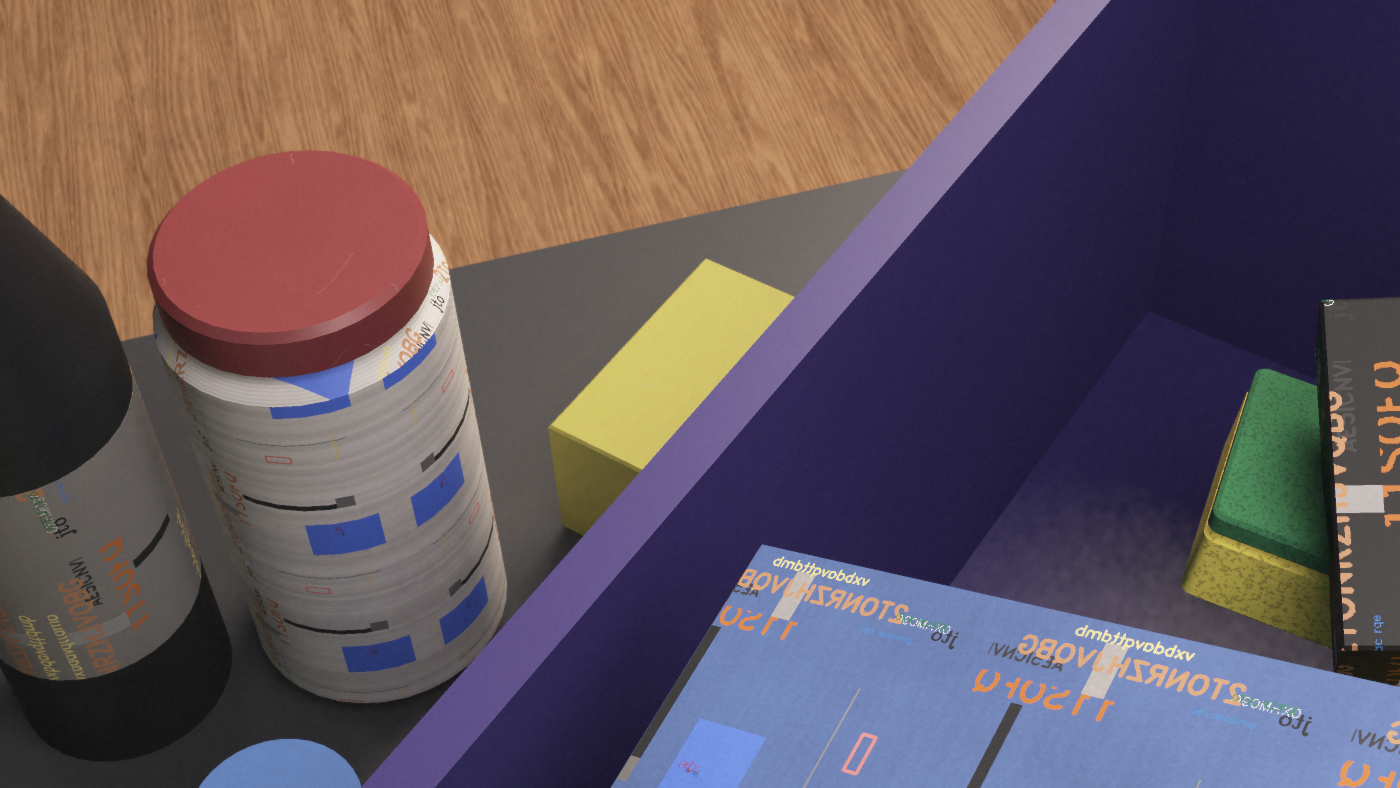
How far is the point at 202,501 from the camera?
62.4 centimetres

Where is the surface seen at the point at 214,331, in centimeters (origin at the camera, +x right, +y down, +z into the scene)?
(-11.1, -1.4, 46.3)

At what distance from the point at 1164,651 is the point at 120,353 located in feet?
0.916

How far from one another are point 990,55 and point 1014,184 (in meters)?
1.247

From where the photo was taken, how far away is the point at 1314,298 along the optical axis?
613mm

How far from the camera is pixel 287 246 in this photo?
48.0cm

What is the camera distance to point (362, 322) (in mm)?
466

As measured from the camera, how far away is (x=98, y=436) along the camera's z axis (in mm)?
483

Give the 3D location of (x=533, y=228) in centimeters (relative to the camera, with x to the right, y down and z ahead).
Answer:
(-13.1, -13.0, 158.5)

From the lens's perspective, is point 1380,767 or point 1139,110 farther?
point 1139,110

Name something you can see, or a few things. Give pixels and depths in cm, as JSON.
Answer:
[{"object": "jar", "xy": [332, 419], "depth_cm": 47.8}]

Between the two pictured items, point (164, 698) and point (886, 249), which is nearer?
point (886, 249)

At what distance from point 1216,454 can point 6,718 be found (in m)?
0.364

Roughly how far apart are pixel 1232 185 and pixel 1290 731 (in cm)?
33.0

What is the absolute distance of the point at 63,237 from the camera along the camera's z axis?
1.601m

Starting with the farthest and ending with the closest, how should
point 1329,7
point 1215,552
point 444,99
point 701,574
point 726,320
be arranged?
point 444,99 > point 726,320 > point 1329,7 > point 1215,552 > point 701,574

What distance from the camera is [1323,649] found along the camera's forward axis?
1.857ft

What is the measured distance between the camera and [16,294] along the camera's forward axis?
0.454m
